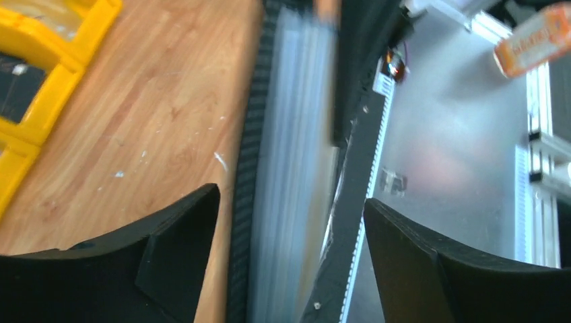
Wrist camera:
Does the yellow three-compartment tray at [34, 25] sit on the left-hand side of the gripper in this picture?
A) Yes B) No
A

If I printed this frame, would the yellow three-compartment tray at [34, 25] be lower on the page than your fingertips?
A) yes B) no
B

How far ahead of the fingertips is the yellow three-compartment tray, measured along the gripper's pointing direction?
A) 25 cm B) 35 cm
A

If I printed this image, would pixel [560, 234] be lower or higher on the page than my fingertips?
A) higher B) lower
B

